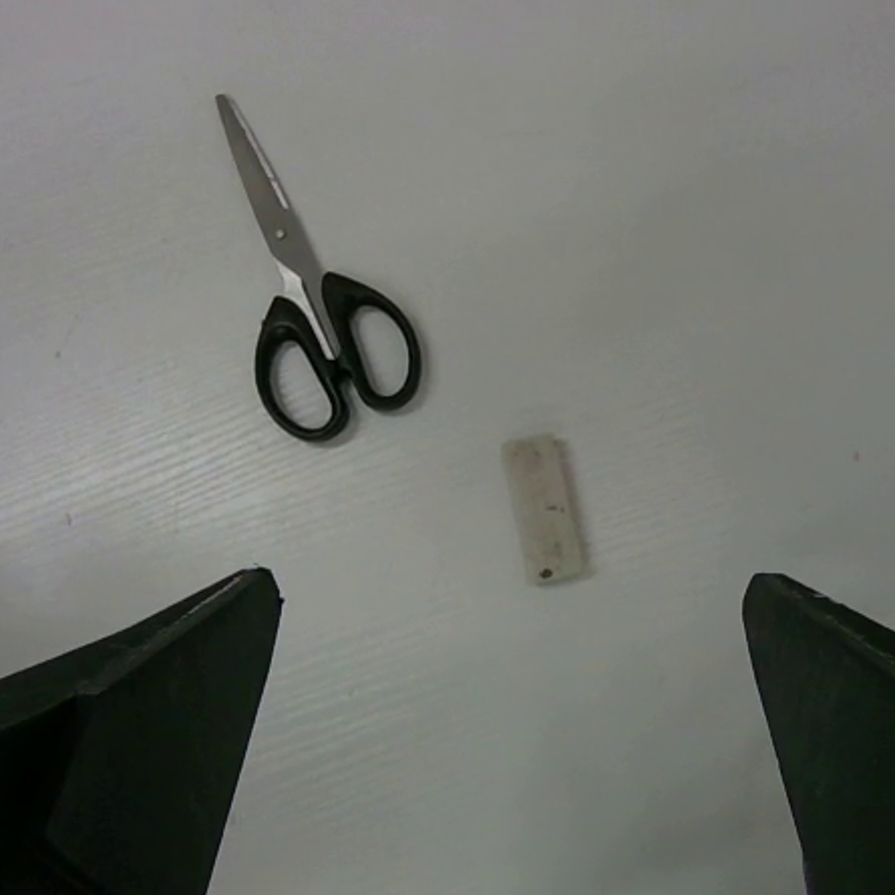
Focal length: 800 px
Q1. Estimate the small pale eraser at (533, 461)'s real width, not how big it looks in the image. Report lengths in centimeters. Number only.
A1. 2.1

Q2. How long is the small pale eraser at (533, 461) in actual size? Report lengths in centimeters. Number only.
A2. 5.4

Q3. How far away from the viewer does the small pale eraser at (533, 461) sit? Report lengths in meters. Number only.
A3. 0.293

